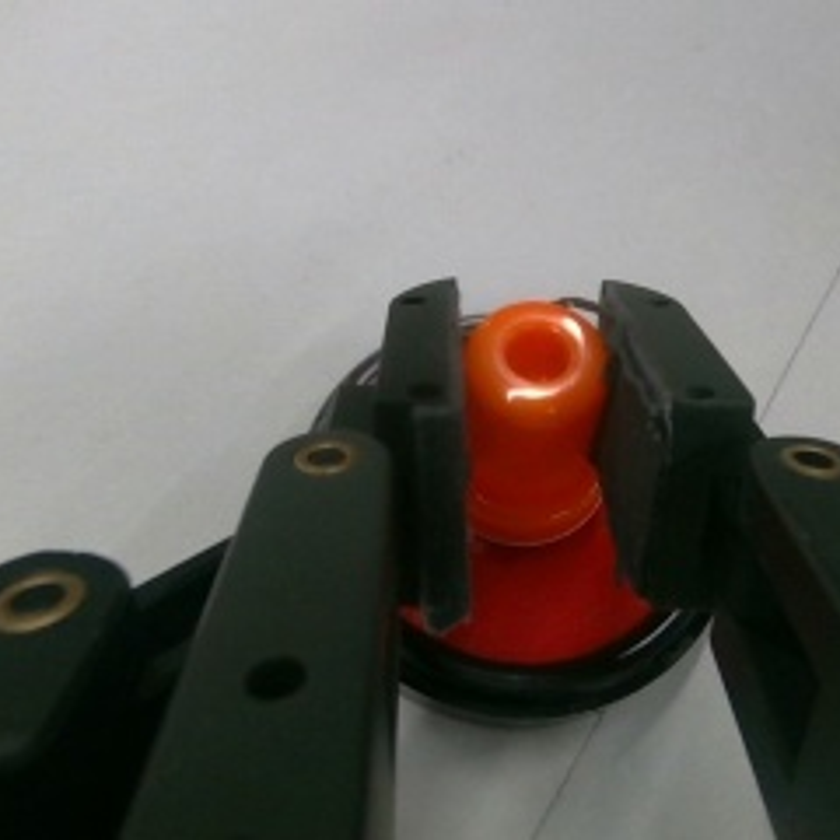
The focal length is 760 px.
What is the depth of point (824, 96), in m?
0.20
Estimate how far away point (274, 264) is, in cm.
15.4
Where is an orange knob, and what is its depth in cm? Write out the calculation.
Pixel: (533, 348)
Edge pixels: (535, 302), (535, 544)
Size in pixels = 544 - 302 = 242 px
Physical size ≈ 3.3 cm
Depth = focal length * physical size / size in pixels = 760 * 3.3 / 242 = 10.4 cm
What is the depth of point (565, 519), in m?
0.11
